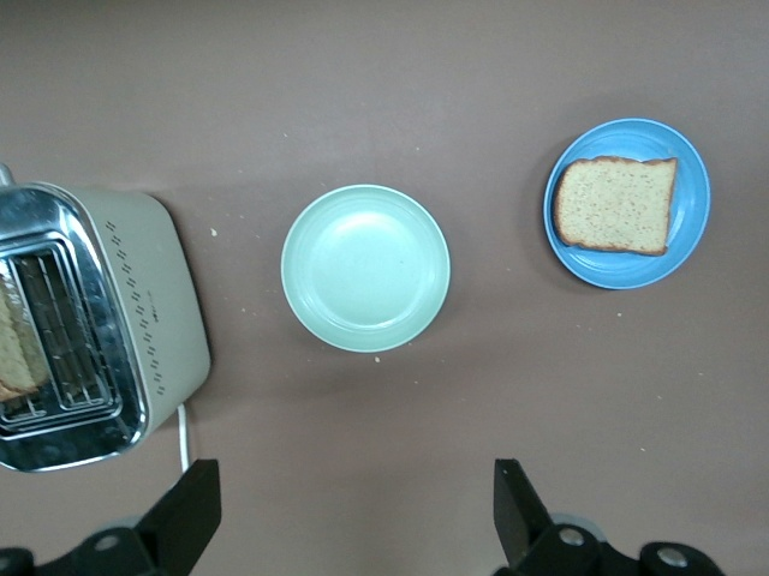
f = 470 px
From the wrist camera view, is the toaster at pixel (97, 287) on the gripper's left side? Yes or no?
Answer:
Yes
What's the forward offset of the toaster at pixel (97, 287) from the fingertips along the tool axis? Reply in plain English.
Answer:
It's 22.7 centimetres.
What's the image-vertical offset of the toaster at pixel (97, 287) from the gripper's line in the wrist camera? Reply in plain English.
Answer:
4.7 centimetres up in the wrist view.
